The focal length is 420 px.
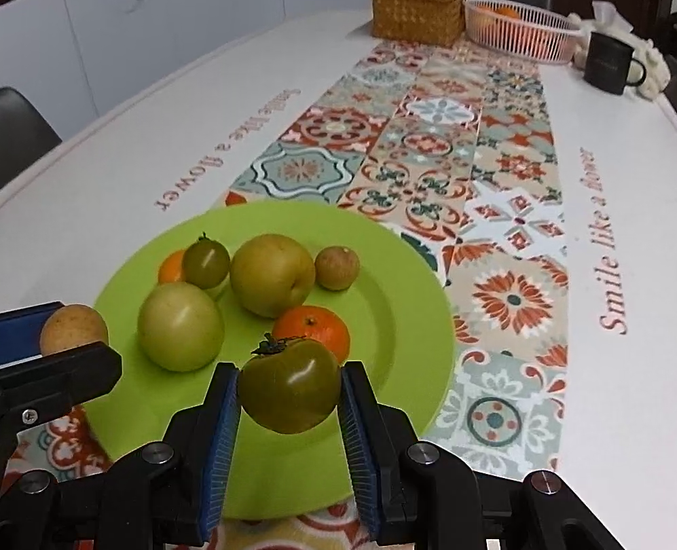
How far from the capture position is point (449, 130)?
1.414ft

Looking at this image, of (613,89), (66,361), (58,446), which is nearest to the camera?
(66,361)

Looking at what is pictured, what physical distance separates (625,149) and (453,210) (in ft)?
1.024

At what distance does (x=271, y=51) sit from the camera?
0.653 m

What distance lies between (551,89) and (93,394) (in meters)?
0.684

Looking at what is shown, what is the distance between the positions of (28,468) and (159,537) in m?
0.196

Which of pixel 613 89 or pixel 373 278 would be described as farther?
pixel 613 89

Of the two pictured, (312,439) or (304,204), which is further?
(304,204)

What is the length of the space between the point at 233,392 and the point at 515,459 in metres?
0.161

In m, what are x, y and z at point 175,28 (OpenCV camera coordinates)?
(-0.508, -0.802, 1.114)

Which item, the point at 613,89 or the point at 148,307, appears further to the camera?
the point at 613,89

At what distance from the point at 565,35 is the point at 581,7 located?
5.062 ft

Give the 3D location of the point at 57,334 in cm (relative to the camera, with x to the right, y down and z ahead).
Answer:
(-9.3, 2.1, 11.7)

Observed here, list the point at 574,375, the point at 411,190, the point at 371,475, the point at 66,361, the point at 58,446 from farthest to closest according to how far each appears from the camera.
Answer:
the point at 411,190
the point at 574,375
the point at 58,446
the point at 66,361
the point at 371,475

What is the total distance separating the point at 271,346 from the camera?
119mm

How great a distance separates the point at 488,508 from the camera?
0.235 ft

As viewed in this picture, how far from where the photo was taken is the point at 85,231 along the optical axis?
0.320m

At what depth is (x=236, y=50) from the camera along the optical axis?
2.200 ft

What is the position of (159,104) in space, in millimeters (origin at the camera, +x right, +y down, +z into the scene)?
(-243, -236, 507)

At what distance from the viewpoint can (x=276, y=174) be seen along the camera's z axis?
37.0 cm

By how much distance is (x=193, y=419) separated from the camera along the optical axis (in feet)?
0.302

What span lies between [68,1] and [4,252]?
2.873 feet

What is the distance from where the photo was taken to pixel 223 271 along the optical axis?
0.757 ft
